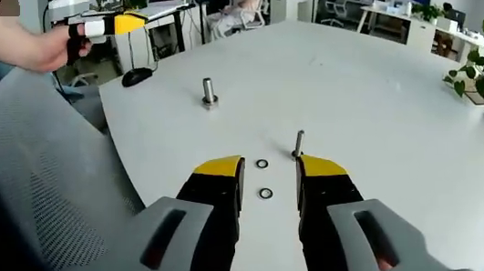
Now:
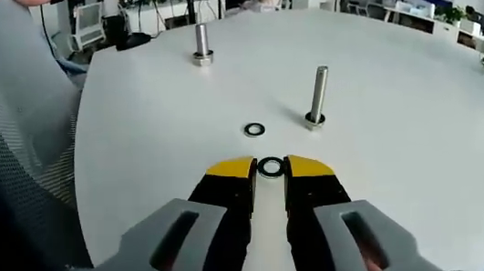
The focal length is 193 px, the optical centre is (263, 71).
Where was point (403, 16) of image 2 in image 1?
[380, 15]
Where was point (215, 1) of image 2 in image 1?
[196, 9]
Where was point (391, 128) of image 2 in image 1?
[346, 157]
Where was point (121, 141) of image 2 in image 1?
[175, 182]
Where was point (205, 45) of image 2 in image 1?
[211, 93]
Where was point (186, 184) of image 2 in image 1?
hidden
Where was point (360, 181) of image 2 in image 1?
hidden
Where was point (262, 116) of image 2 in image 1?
[261, 152]
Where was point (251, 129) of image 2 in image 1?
[259, 164]
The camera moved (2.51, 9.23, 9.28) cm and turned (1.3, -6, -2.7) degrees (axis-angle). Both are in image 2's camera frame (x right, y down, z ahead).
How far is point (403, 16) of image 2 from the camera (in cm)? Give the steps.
Same point in image 1: (380, 15)
Lens distortion: too large to triangulate
Depth ≈ 336.7 cm
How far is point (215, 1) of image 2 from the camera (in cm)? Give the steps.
Same point in image 1: (196, 9)
Lens distortion: too large to triangulate
Depth ≈ 209.1 cm
